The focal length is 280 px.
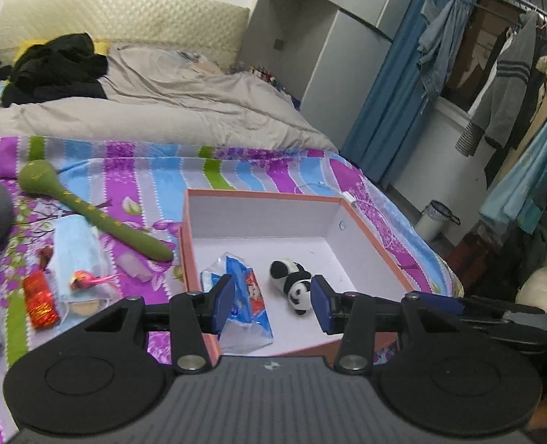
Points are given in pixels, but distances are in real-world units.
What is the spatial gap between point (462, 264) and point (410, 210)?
0.875 meters

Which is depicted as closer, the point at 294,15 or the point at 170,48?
the point at 170,48

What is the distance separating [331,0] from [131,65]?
1.382 meters

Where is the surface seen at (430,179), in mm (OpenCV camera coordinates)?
(1357, -364, 2080)

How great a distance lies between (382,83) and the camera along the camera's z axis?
2.094 metres

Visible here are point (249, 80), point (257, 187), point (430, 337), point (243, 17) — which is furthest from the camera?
point (243, 17)

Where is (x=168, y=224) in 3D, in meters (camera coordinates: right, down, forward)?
(-0.207, 0.006, 0.517)

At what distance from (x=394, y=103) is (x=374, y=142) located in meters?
0.409

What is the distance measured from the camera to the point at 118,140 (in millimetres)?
586

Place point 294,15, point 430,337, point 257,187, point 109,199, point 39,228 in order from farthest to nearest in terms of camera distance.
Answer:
point 294,15 → point 257,187 → point 109,199 → point 39,228 → point 430,337

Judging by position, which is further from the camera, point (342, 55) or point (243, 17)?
point (342, 55)

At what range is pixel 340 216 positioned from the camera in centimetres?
58.7

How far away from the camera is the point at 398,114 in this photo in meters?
2.029

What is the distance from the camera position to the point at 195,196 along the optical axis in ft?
1.501

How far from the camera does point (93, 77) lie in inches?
29.78

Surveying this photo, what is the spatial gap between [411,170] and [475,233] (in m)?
0.967

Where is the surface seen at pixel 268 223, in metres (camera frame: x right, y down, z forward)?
(-0.009, 0.004, 0.561)

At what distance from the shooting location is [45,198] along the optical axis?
0.437 metres

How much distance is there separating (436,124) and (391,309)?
2.412 meters

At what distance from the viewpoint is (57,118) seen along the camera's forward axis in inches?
20.76

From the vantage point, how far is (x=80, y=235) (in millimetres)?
385

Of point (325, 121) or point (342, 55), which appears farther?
point (325, 121)

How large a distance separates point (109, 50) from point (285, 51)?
1.364 metres
